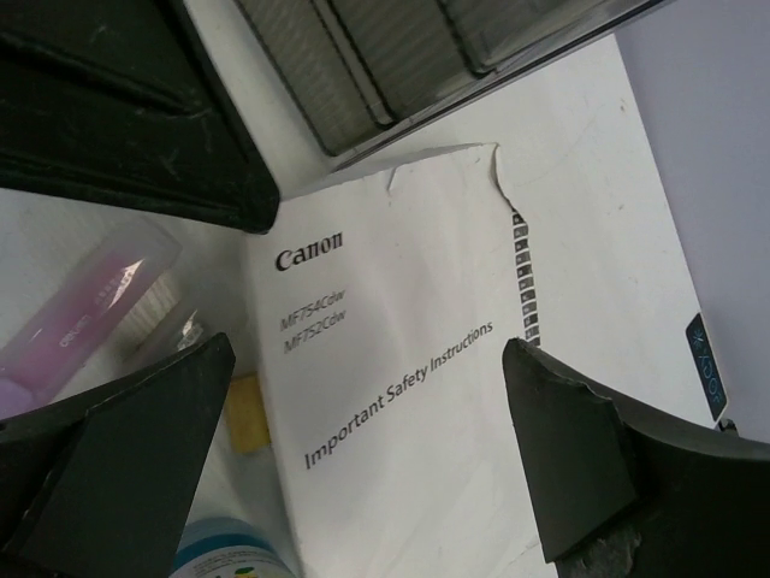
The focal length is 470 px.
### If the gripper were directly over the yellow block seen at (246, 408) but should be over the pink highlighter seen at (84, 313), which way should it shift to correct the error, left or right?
left

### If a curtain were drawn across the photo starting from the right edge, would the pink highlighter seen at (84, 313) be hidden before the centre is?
no

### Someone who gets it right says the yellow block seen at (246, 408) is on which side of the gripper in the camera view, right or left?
left

